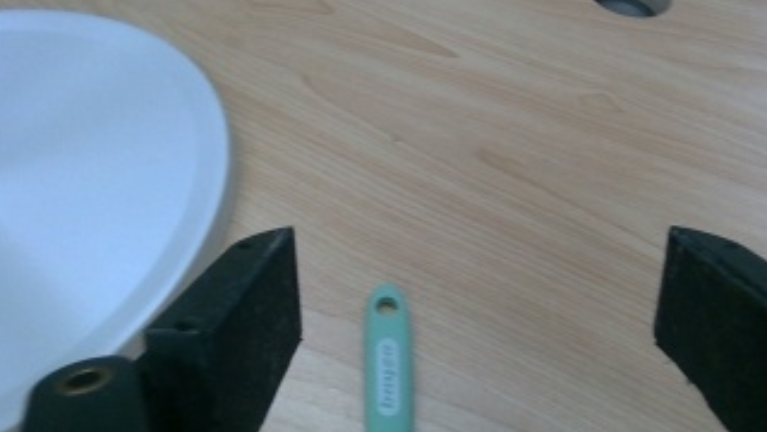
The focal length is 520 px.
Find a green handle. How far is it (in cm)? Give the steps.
Pixel: (389, 325)
Opposite edges: (368, 398), (414, 398)
Span in the image = 414 - 368 = 46 px
Actual span: about 1.4 cm
Distance = focal length * actual span / span in the image = 520 * 1.4 / 46 = 15.8 cm
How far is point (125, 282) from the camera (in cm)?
17.2
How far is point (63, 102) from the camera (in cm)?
21.2
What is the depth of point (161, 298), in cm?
16.9
